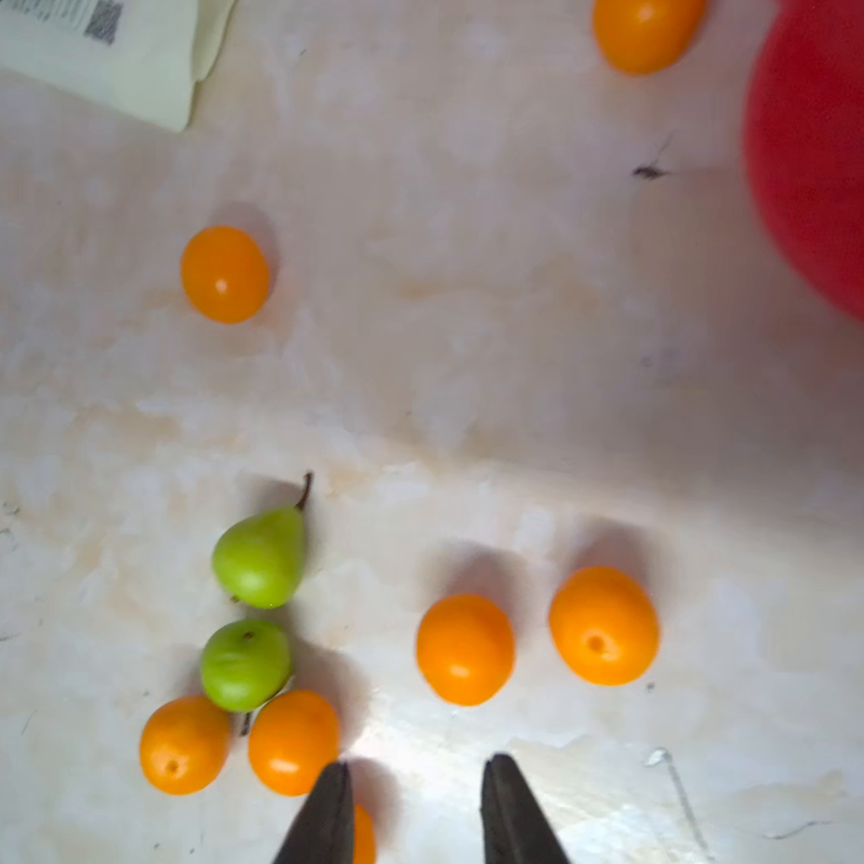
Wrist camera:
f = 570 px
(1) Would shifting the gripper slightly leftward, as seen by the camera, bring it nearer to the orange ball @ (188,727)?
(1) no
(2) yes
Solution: 2
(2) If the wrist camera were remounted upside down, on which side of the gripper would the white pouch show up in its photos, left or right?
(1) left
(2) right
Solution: 2
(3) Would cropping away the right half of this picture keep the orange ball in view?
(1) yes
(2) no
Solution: 1
